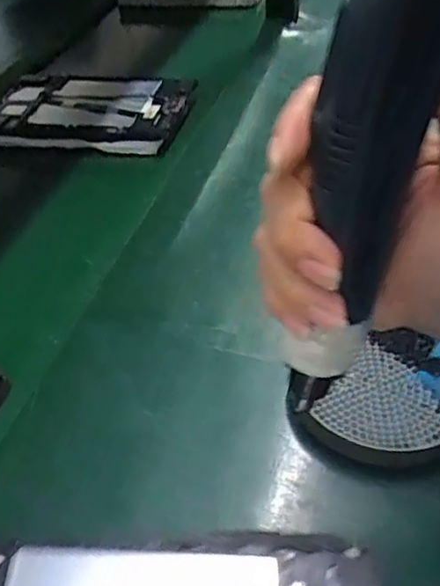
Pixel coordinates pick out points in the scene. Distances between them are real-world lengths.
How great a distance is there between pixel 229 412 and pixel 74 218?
1.033ft

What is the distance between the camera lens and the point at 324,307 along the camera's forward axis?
0.23m

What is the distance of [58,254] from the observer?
0.59 metres

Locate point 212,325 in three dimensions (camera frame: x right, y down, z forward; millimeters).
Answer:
(-6, 25, 469)

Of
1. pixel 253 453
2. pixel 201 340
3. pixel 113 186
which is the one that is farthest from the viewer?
pixel 113 186

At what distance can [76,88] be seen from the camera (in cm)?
76.2

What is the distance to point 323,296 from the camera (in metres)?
0.23

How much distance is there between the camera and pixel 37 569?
0.939 feet

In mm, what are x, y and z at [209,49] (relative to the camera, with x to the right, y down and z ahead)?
(-21, -388, 1014)

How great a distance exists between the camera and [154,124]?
0.68 metres

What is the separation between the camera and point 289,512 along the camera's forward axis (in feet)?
1.16

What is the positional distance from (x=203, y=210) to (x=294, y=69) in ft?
1.02

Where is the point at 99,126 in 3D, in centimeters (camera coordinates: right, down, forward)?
(-13.4, -18.2, 67.4)

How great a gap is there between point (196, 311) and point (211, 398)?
85mm

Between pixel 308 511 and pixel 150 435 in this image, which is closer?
pixel 308 511

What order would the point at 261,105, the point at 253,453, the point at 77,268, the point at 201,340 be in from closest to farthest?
1. the point at 253,453
2. the point at 201,340
3. the point at 77,268
4. the point at 261,105

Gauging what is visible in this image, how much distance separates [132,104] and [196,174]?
6.76 inches

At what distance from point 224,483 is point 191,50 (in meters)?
0.84

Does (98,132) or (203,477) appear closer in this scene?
(203,477)

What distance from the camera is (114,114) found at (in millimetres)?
693

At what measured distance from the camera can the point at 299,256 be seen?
0.750ft

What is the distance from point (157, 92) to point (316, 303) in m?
0.55

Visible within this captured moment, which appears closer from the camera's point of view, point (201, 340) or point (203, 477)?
point (203, 477)
